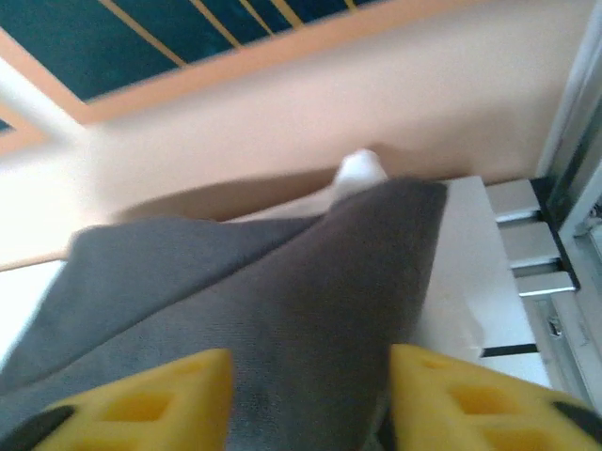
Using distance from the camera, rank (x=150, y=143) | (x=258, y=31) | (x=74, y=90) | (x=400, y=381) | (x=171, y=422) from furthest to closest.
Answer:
(x=150, y=143) > (x=74, y=90) > (x=258, y=31) > (x=400, y=381) > (x=171, y=422)

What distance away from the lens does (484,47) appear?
0.14 m

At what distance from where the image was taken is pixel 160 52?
0.14 m

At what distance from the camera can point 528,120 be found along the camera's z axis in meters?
0.18

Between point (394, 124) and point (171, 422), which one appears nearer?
point (171, 422)

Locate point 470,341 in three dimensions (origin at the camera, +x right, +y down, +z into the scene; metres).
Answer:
(0.078, 0.052, 0.170)

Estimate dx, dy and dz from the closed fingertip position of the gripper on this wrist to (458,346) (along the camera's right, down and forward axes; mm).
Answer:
(71, 19, 77)

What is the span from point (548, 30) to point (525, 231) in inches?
4.14

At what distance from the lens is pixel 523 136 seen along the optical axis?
7.32 inches

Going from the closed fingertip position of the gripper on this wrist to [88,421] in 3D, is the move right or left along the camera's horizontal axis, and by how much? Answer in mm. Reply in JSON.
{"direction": "left", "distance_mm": 36}

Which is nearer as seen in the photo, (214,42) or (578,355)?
(214,42)

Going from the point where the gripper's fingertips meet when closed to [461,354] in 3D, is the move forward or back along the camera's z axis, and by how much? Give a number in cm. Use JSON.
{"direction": "forward", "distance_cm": 7.5}

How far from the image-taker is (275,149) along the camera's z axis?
0.19 meters

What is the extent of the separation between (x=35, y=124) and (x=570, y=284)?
10.71 inches

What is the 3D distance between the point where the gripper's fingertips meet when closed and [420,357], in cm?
2.8

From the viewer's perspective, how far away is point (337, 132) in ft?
0.59

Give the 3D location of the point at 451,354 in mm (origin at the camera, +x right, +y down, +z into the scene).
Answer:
(69, 57, 169)

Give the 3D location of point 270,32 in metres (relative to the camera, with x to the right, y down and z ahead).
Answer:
(-0.011, -0.074, 0.138)

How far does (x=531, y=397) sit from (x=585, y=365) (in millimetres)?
142

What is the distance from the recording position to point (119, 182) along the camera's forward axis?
0.689 ft

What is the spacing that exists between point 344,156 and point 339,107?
1.28 inches

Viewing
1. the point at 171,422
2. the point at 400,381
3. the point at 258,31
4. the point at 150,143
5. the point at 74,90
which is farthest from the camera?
the point at 150,143

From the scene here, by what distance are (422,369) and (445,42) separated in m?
0.12

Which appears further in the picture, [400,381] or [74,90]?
[74,90]

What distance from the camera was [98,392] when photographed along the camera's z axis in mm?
68

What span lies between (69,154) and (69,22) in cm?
7.7

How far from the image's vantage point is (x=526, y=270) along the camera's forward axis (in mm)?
196
